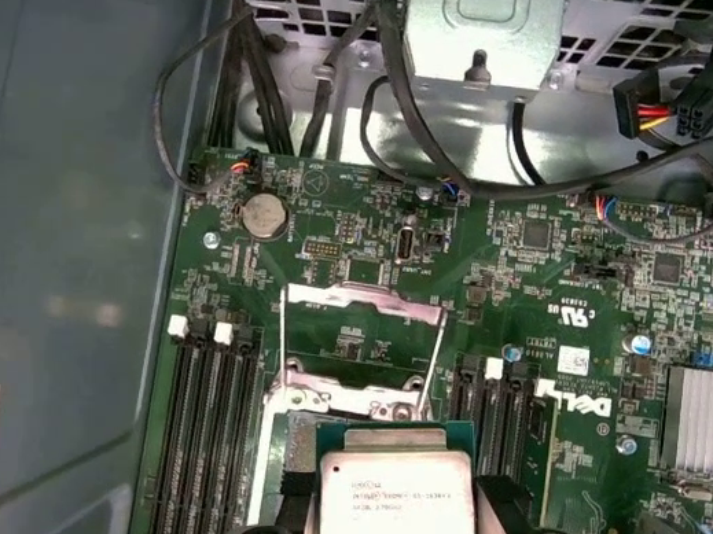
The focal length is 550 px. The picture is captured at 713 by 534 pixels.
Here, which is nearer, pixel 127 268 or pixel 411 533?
pixel 411 533

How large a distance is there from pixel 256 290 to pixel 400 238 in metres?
0.070

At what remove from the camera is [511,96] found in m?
0.175

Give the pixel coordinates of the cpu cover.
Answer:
(364, 302)

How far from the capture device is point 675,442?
0.739 ft

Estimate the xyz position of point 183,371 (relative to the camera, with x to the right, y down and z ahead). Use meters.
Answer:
(-0.078, 0.047, 0.242)

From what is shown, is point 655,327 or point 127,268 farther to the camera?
point 655,327

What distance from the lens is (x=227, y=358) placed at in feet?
0.796

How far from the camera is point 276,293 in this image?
249 mm

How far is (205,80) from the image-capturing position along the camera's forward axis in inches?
10.32

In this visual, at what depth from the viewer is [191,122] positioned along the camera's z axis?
25.3 cm

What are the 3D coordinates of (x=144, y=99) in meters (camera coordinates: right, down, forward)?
(-0.082, -0.065, 0.208)

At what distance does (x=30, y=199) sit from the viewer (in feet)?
0.489

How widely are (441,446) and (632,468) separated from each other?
5.24 inches

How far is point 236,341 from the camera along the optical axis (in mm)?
238

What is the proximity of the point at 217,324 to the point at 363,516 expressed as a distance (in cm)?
11.2

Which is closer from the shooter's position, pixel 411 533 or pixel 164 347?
pixel 411 533

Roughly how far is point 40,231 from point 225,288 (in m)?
0.101
